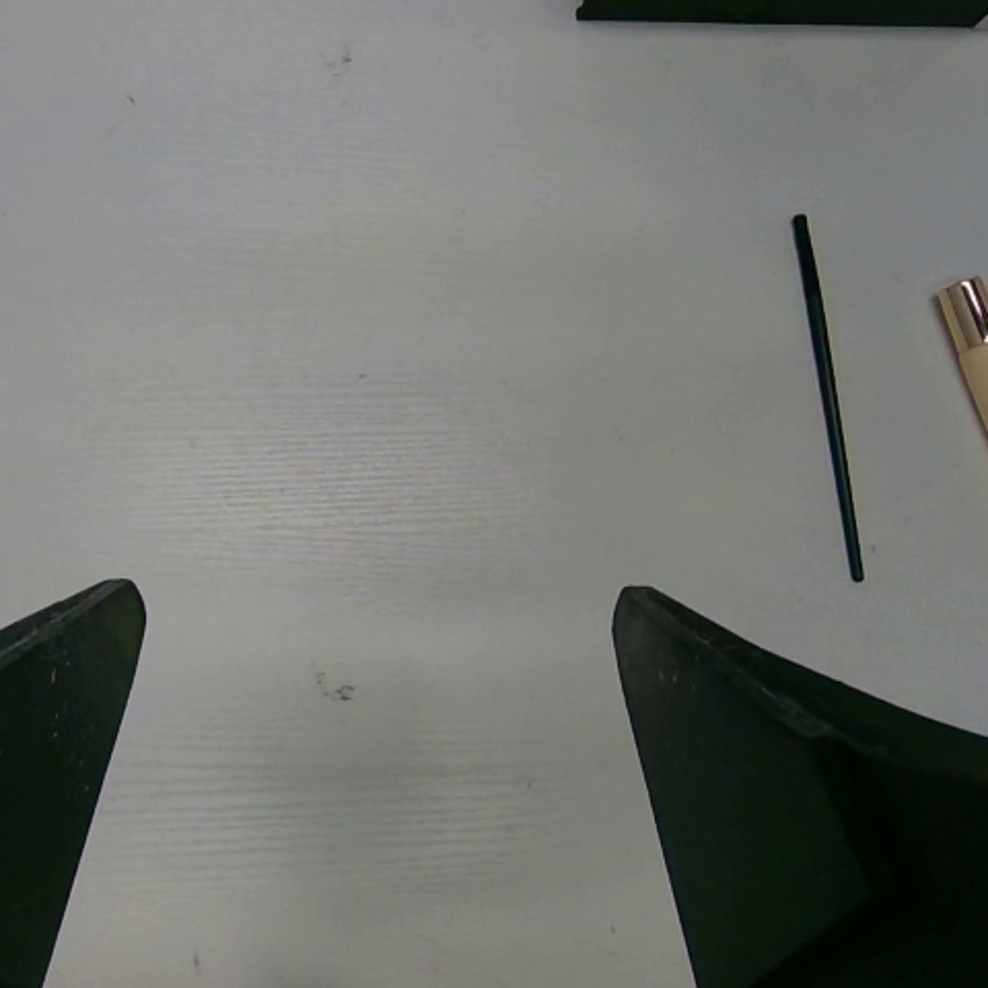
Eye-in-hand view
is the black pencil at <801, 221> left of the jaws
no
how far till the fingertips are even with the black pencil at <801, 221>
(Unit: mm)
242 millimetres
